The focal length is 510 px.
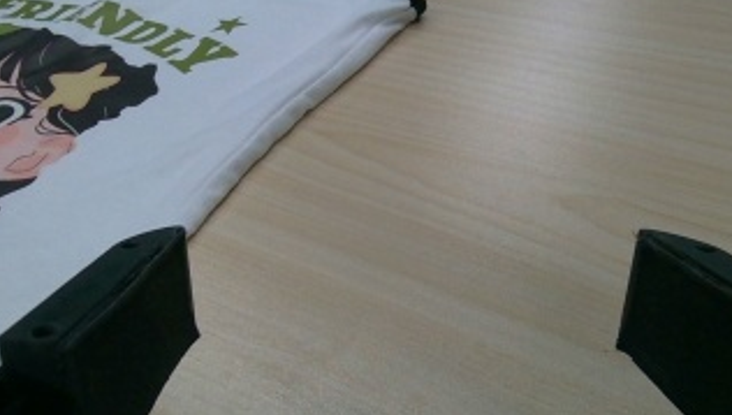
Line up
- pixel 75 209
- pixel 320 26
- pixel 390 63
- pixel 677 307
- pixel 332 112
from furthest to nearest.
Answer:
pixel 320 26
pixel 390 63
pixel 332 112
pixel 75 209
pixel 677 307

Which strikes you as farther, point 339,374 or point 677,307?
point 339,374

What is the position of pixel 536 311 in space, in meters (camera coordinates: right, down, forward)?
(0.048, 0.030, 0.144)

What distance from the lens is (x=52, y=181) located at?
185 millimetres

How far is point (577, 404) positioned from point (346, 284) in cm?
7.0

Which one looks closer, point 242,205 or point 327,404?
point 327,404

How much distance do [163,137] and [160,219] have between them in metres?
0.05

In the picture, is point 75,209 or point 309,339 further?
point 75,209

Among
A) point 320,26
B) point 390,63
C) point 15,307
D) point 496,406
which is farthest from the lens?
point 320,26

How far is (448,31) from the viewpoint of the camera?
0.26 metres

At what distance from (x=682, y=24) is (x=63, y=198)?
0.952ft

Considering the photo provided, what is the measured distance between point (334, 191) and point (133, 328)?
4.42 inches

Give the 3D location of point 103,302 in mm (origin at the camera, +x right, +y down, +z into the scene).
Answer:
(-36, 13, 67)

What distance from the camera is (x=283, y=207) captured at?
17.5 cm

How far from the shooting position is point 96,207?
0.572 ft

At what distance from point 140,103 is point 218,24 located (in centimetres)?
7.7

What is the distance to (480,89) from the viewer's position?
0.22 metres

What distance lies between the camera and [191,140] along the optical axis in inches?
7.74

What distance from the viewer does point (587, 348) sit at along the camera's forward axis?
5.34 inches

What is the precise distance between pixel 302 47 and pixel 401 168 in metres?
0.10

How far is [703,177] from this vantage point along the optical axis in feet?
0.59

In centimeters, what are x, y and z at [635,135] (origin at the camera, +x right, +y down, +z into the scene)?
(10.4, -2.8, 19.5)

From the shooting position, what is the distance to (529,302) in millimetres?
146
